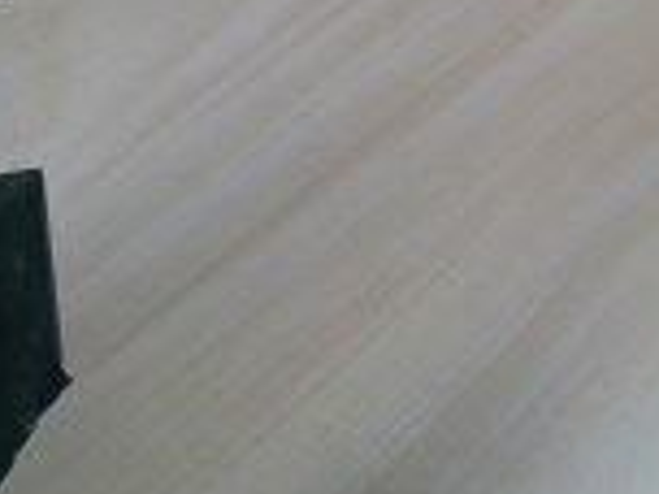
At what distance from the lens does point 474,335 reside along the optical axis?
172 millimetres

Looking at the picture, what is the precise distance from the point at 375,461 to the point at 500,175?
0.064 metres

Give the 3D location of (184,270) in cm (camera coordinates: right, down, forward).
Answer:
(-2.5, 0.4, 16.7)

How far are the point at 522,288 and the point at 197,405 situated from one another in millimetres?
64

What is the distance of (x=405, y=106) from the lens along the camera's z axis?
0.192 m

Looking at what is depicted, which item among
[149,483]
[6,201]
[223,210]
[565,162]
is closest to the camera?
[6,201]

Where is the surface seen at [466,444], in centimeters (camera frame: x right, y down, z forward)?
(2.3, 3.3, 16.3)

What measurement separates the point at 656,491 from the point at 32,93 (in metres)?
0.134

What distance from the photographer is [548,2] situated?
21.4 cm

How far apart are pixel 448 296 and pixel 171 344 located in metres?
0.051

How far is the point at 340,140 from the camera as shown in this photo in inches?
7.29

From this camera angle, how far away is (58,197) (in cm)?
16.8

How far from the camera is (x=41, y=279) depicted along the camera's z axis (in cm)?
9.5

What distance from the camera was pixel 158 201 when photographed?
6.76 inches

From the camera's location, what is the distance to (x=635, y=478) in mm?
166

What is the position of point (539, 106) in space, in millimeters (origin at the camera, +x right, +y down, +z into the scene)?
(45, -30, 199)

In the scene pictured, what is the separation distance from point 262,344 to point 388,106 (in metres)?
0.058

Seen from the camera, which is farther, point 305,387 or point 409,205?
point 409,205

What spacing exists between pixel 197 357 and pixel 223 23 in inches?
2.84

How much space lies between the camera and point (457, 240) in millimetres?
180

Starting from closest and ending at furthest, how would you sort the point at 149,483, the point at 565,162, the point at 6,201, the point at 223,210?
the point at 6,201, the point at 149,483, the point at 223,210, the point at 565,162

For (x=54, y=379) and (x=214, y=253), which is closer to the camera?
(x=54, y=379)
